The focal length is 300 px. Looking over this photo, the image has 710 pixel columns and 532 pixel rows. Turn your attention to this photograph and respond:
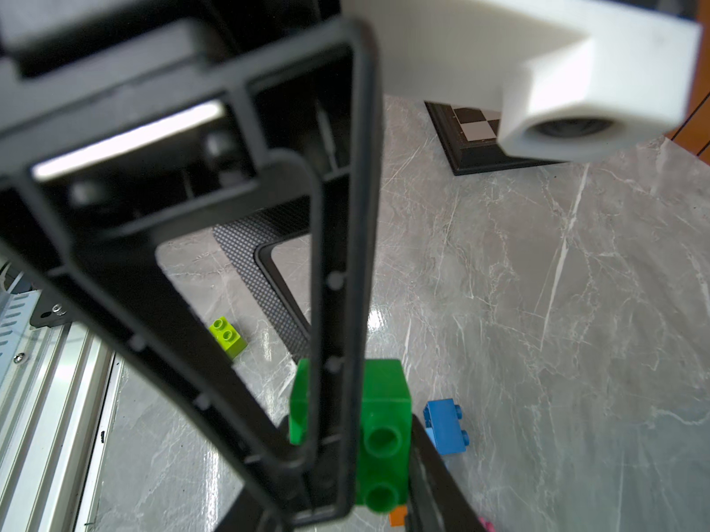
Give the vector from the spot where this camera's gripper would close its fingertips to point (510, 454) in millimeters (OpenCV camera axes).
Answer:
(118, 84, 133)

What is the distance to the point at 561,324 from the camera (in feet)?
0.919

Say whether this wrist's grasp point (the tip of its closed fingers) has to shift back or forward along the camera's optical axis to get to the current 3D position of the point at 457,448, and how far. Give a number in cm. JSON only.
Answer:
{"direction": "forward", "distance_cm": 11.0}

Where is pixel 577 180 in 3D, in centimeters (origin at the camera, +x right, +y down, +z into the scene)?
(28.0, -10.1, 37.8)

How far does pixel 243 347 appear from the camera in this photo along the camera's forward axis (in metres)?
0.289

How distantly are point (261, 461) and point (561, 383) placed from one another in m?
0.278

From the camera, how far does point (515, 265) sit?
317 mm

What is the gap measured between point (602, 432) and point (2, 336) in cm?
57.4

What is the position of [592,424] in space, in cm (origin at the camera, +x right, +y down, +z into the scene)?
(18.4, 11.5, 23.6)

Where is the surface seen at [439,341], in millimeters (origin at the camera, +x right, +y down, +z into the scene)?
(78, 65, 279)

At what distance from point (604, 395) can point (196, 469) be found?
33.2 centimetres

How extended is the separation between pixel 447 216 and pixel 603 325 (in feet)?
0.587

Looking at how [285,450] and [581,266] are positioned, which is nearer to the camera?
[285,450]

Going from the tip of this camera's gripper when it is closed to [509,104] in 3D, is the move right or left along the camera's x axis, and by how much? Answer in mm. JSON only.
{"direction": "right", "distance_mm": 32}

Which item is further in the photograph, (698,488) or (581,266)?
(581,266)

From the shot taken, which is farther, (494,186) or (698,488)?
(494,186)

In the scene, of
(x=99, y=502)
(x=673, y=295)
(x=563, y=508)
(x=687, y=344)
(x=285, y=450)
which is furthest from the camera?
(x=673, y=295)

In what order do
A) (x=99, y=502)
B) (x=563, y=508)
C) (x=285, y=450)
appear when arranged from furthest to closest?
(x=99, y=502) → (x=563, y=508) → (x=285, y=450)

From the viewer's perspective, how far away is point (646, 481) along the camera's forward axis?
0.215 meters

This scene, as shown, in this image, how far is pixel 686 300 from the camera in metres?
0.283

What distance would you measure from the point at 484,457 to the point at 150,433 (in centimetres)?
27.4

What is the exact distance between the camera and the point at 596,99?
5.1 cm

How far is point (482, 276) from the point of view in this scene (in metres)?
0.313

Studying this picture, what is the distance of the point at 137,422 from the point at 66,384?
0.303 ft

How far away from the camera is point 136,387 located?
0.278m

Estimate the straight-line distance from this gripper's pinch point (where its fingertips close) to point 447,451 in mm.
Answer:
143

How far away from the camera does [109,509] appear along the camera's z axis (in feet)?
0.752
